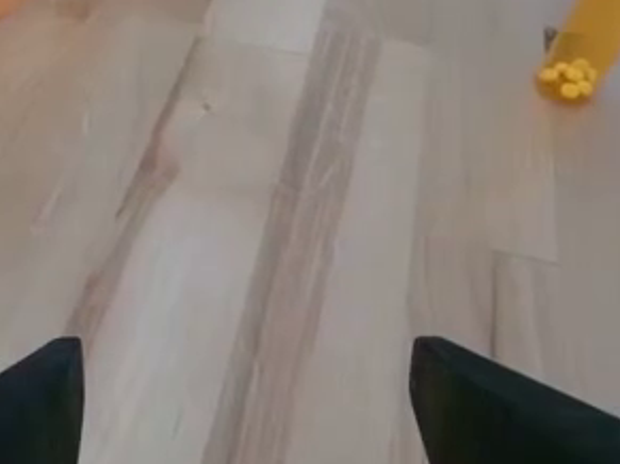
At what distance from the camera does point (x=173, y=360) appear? 18.8 cm.
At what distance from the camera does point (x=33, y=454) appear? 7.7 cm.
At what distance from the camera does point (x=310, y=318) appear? 20.5 cm.
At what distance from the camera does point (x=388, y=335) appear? 20.6 cm.
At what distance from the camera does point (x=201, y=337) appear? 19.5 cm.
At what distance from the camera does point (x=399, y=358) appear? 20.2 cm.
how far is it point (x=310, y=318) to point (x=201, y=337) It comes to 3.3 cm.
